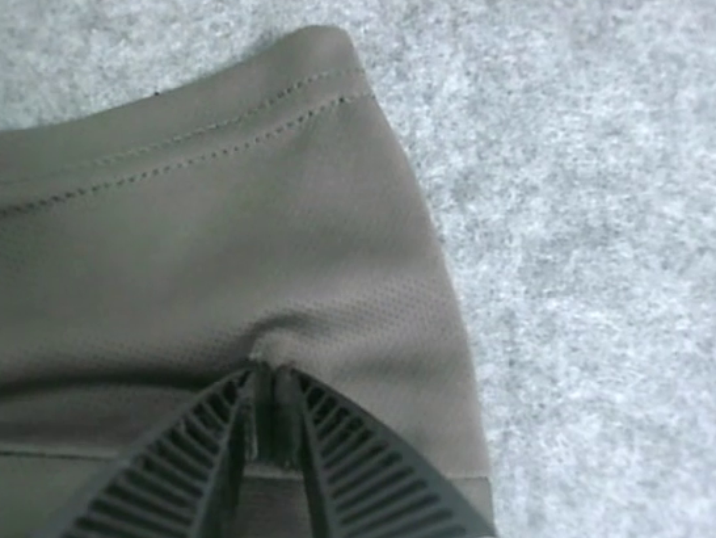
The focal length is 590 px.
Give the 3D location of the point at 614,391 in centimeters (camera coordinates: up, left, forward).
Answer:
(-2.6, -5.5, 13.2)

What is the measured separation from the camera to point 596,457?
0.425 feet

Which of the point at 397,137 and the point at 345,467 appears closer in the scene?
the point at 345,467

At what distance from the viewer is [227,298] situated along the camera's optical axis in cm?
11.7

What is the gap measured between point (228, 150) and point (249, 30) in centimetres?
3.5

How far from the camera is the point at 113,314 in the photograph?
11.5cm

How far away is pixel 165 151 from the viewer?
0.122 metres

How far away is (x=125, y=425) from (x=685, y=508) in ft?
0.383

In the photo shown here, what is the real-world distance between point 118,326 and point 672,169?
0.414 ft

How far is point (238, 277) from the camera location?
4.66 inches

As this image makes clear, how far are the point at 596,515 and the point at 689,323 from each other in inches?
1.82

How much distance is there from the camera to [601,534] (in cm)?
12.7

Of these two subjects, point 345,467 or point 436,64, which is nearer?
point 345,467

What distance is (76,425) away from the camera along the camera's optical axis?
0.114 m

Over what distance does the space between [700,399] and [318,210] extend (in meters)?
0.092

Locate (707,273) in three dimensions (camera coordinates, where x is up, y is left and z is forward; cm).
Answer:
(-0.1, -7.8, 13.8)

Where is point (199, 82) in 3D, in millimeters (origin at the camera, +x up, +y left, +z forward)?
(40, 34, 127)

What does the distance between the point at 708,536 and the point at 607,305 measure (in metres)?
0.052

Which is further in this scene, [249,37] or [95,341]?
[249,37]

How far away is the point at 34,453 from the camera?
11.3 cm

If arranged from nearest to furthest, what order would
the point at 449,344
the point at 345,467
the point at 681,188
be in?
the point at 345,467
the point at 449,344
the point at 681,188

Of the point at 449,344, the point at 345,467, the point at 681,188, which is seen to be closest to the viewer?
the point at 345,467

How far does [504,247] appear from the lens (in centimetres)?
13.5
